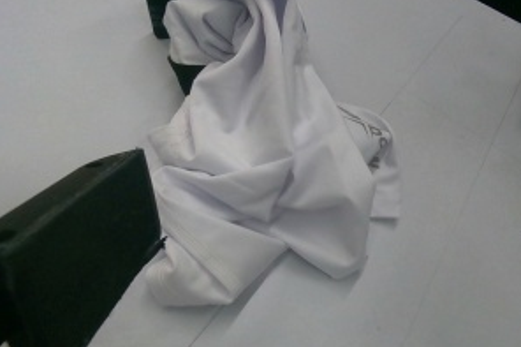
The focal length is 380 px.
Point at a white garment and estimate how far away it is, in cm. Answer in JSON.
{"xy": [264, 180], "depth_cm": 19.8}
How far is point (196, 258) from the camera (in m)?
0.185
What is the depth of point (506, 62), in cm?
41.9
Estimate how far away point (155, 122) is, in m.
0.257
